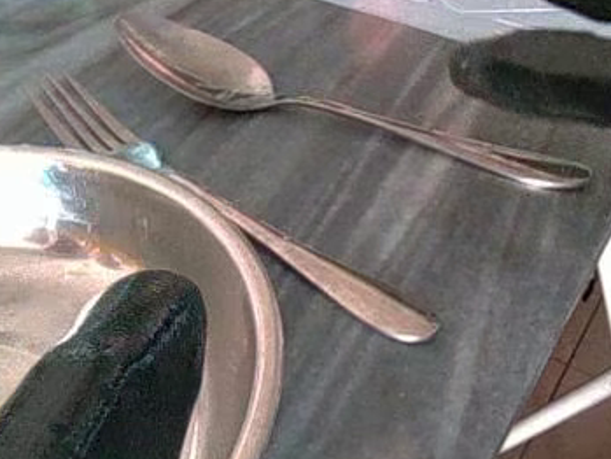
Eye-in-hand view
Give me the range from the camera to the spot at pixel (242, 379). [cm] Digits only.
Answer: 16.0
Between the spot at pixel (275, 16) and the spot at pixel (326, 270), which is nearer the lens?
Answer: spot at pixel (326, 270)
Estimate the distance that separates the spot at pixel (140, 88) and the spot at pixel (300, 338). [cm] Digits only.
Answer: 15.6
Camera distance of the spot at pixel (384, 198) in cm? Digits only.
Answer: 24.8
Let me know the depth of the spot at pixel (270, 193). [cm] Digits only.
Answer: 25.0
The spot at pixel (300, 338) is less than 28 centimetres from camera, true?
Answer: Yes
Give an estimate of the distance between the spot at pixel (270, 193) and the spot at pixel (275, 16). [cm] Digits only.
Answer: 14.9
